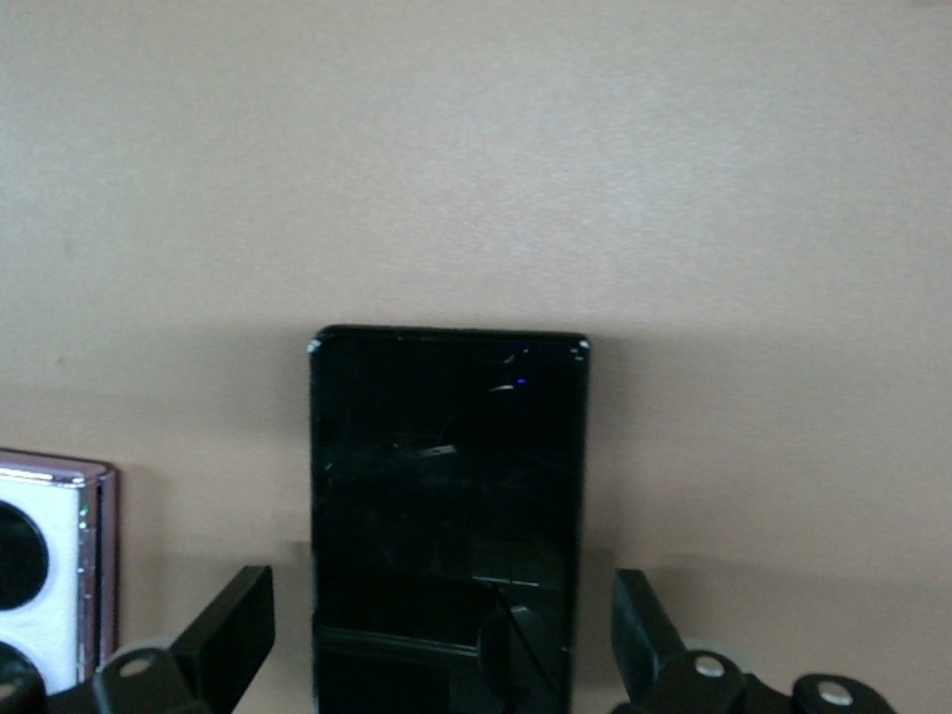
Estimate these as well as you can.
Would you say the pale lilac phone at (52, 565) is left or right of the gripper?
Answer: Confirmed: left.
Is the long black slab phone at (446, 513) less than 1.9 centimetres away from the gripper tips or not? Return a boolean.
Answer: false
